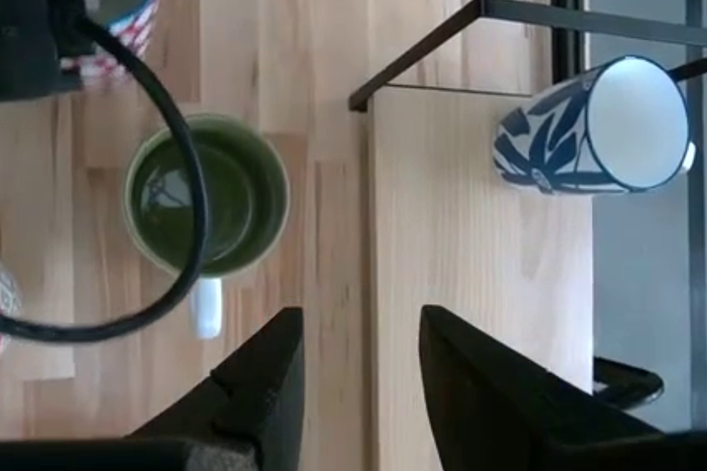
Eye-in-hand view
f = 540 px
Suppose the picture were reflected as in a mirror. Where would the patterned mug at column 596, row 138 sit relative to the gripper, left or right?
left
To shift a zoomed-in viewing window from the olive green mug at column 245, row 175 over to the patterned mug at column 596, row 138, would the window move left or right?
right
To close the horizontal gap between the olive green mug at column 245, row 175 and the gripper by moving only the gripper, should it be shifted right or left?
left
